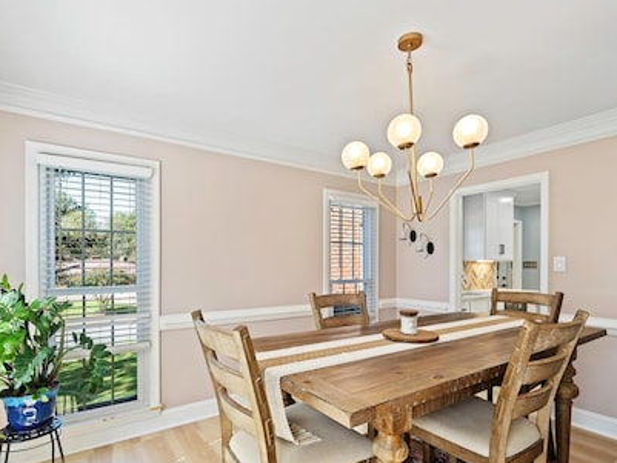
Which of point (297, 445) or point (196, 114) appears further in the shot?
point (196, 114)

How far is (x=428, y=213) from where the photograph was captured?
4219 millimetres

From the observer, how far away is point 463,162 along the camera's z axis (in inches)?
146

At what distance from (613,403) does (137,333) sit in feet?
11.8

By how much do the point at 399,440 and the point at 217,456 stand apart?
1686mm

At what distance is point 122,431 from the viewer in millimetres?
2420

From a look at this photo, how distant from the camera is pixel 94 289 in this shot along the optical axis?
243 cm

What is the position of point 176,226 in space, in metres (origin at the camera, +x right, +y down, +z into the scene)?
(-1.07, -0.02, 2.79)

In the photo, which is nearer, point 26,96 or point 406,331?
point 406,331

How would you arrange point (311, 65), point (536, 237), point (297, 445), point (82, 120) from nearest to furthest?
point (297, 445) < point (311, 65) < point (82, 120) < point (536, 237)

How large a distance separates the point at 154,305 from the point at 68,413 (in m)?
0.95

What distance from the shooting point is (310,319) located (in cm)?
354

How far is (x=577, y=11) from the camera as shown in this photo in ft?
5.61

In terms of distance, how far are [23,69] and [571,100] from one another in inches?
136

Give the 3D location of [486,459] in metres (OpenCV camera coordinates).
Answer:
(0.67, 0.87, 1.30)

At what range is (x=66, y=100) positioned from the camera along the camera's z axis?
239cm

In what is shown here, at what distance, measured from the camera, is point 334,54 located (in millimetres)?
1981

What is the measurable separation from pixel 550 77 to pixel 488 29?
29.6 inches

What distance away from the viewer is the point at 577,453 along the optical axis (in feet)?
7.81

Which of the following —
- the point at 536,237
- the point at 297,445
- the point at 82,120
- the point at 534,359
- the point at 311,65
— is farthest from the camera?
the point at 536,237

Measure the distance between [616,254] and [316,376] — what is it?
8.87 ft

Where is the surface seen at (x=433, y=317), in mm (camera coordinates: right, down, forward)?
(864, 625, 2508)
